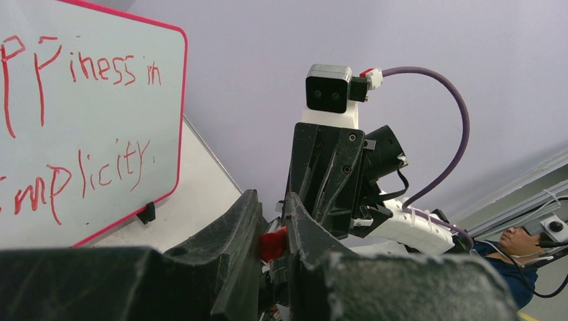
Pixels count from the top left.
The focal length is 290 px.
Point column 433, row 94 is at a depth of 69 cm.
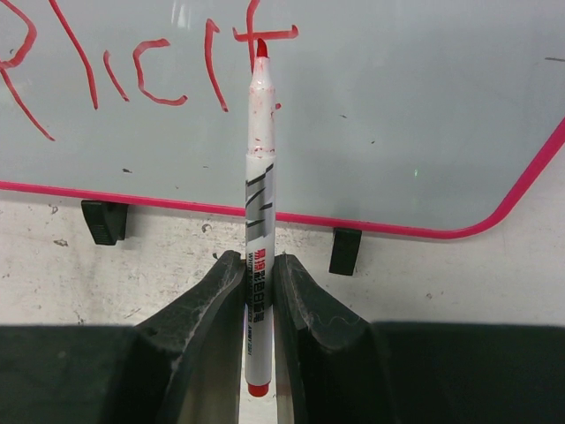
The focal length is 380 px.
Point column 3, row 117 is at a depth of 18 cm.
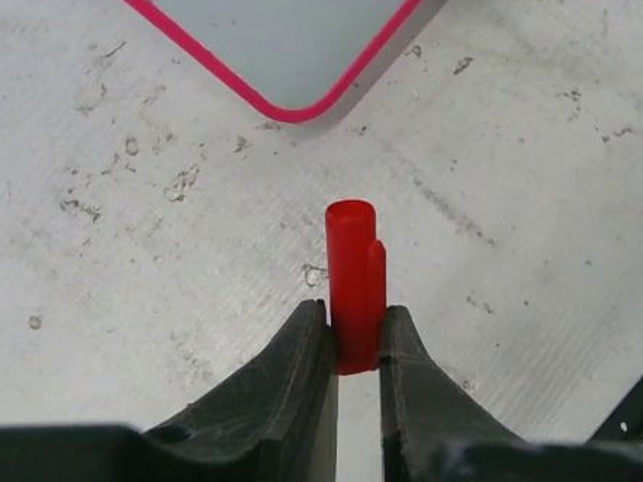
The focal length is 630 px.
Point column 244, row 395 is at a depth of 9 cm.
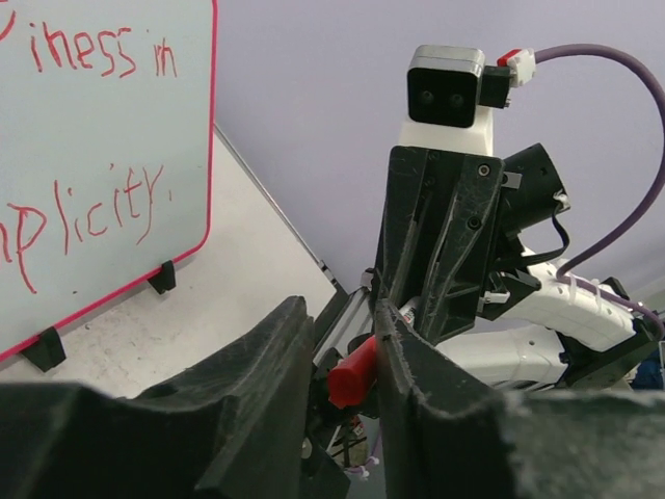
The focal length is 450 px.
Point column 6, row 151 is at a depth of 30 cm.
